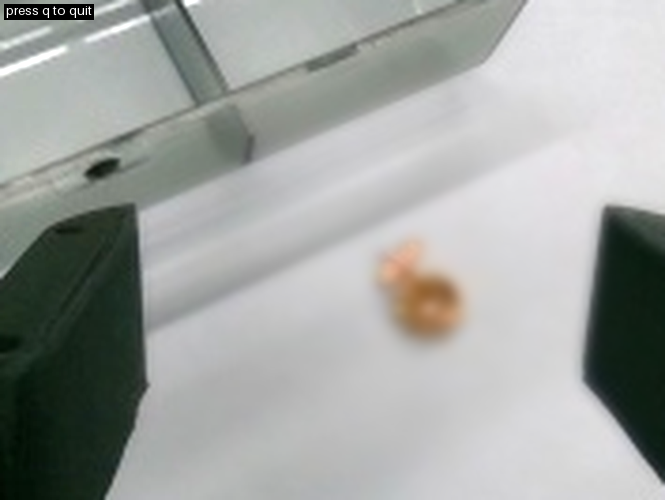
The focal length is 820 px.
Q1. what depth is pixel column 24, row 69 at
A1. 0.182 meters

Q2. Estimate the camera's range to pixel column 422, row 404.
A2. 0.174 meters

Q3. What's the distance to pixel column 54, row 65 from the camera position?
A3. 0.184 meters

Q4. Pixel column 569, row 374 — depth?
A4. 0.181 meters

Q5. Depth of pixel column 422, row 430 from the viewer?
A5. 0.172 meters

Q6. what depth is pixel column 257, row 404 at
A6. 0.168 meters

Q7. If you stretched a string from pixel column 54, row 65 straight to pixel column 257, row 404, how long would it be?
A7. 0.089 meters

